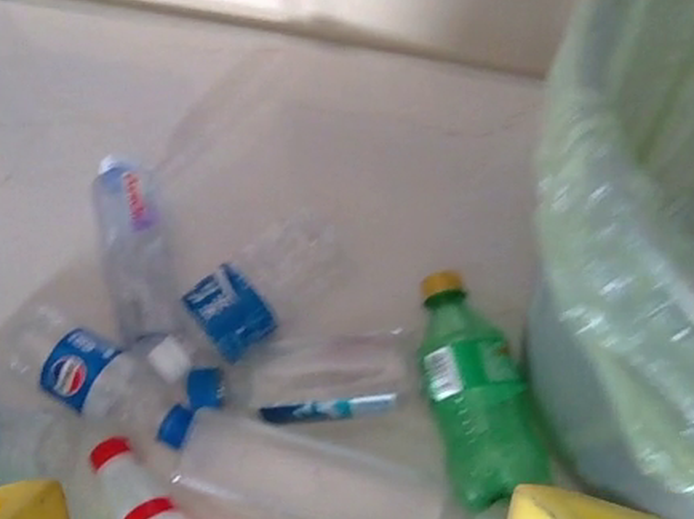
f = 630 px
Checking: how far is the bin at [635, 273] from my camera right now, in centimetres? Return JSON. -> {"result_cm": 17.9}
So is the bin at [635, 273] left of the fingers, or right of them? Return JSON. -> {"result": "right"}
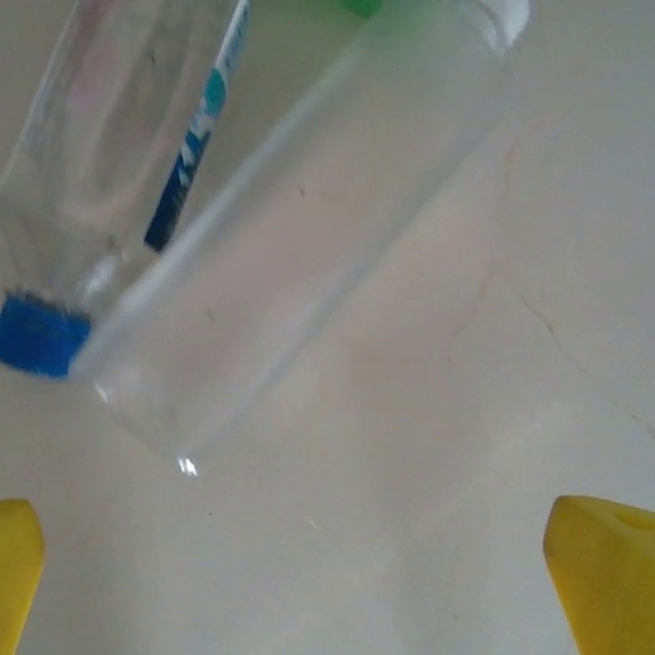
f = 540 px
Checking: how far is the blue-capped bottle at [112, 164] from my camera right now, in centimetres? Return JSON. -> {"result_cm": 16.9}
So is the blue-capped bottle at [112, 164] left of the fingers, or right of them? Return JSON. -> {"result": "left"}
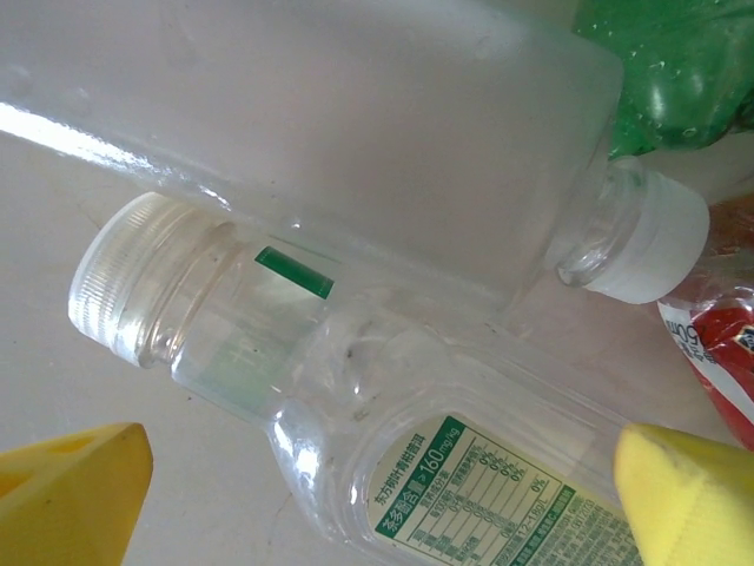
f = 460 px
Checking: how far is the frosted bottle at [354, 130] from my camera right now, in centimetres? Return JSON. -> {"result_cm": 8.2}
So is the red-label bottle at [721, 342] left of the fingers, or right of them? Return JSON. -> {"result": "right"}
